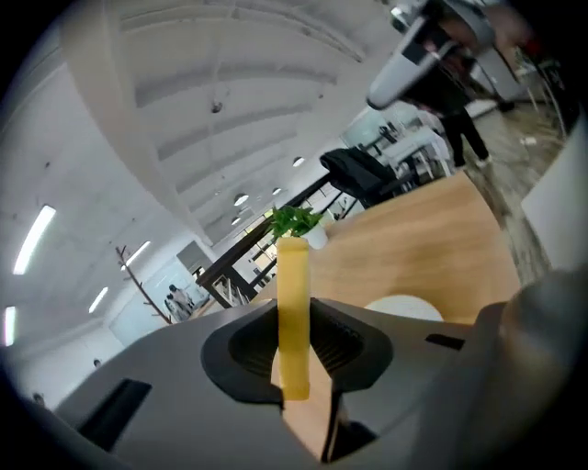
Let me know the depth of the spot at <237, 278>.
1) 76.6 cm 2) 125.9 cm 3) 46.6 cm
1) 76.6 cm
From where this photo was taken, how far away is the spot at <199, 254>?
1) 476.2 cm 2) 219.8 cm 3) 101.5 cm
1) 476.2 cm
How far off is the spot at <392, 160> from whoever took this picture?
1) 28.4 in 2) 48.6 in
2) 48.6 in
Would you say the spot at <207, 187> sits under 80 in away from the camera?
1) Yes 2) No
2) No
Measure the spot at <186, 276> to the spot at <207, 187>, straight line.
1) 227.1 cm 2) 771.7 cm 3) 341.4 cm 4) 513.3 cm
3) 341.4 cm
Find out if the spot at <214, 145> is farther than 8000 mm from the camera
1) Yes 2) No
2) No
